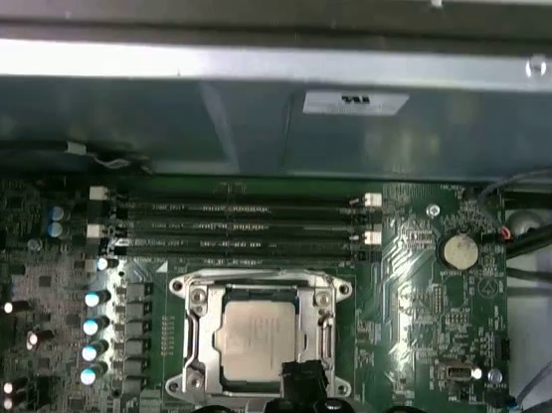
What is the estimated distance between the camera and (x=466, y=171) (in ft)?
0.684

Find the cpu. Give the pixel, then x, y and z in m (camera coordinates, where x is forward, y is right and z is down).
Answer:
(256,335), at (0.210, -0.011, 0.070)

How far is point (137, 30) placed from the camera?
0.080 m

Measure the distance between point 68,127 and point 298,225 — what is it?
0.124 m

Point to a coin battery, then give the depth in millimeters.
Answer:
[460, 250], 222 millimeters

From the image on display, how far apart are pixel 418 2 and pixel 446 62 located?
0.013 meters

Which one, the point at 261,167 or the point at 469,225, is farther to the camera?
the point at 469,225

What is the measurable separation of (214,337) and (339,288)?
7.5cm

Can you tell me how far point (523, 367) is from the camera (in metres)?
0.234

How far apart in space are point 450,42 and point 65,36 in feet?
0.255

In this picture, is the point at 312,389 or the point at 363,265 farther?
the point at 363,265

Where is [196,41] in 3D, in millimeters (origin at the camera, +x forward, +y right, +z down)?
(80, -16, -33)

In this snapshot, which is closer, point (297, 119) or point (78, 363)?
point (297, 119)

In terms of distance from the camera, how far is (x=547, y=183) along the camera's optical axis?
23.0 cm

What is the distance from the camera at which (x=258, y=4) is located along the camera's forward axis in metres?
0.080

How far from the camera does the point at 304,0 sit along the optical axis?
0.265 feet

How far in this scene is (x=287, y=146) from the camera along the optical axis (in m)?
0.171

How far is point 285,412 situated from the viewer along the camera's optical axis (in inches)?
4.03

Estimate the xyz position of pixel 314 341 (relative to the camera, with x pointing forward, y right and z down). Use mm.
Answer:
(212, 21, 73)
